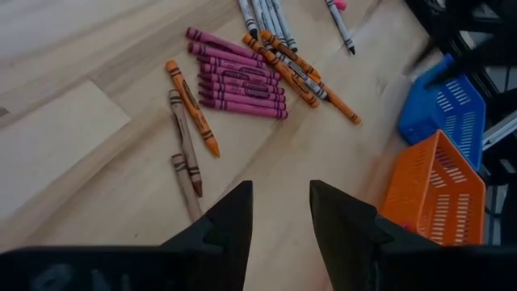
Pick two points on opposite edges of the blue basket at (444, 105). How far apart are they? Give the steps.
Real span ~ 12.1 cm
Edges: (409, 91), (485, 121)
Apparent span = sqrt((485 - 409)**2 + (121 - 91)**2) = 82 px
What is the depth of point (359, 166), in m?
0.32
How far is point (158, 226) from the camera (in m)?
0.19
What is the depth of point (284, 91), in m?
0.28
